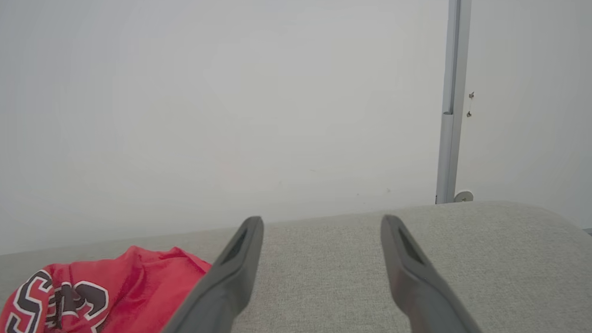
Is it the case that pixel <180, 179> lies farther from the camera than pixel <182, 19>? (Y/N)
Y

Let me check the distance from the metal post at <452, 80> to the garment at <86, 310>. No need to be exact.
Approximately 62 cm

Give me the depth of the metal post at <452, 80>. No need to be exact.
Approximately 54 cm

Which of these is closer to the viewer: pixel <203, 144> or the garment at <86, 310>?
The garment at <86, 310>

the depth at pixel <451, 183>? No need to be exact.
Approximately 62 cm

